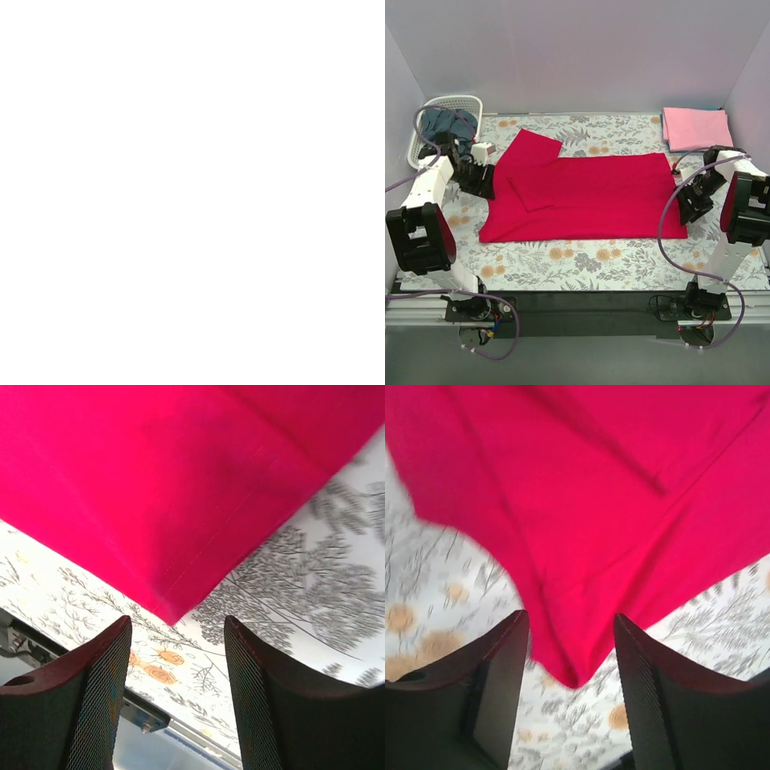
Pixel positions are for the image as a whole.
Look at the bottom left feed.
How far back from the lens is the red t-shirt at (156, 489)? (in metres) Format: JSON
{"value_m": 0.132}

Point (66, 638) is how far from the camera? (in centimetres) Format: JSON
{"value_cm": 29.1}

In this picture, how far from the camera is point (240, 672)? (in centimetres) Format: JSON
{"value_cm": 10.7}

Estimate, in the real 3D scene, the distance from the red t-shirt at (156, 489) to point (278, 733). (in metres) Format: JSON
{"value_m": 0.102}

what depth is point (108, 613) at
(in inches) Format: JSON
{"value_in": 8.9}

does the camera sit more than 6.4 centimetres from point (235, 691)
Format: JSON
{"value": true}

